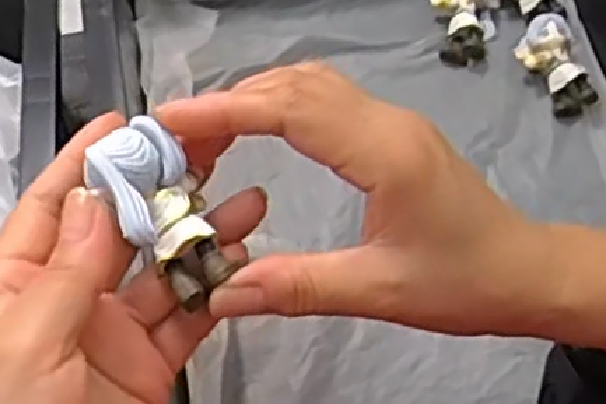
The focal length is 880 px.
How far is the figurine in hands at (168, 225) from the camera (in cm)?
28.0
